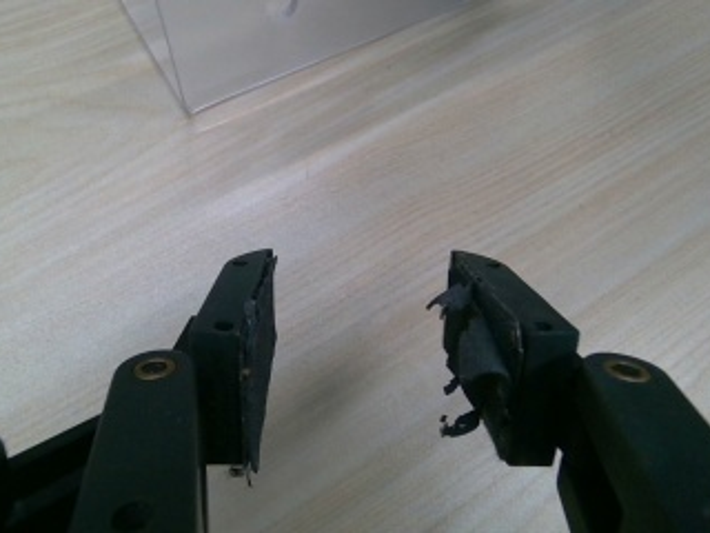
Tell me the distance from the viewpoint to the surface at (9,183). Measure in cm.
14.5 cm, roughly.
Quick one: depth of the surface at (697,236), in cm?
Close to 17.2 cm.
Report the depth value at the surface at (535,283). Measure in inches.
Roughly 6.2 in.
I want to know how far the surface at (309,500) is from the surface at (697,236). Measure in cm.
Estimated: 15.5 cm.
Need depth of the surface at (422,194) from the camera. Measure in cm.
Approximately 16.4 cm.
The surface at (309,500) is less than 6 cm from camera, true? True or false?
false
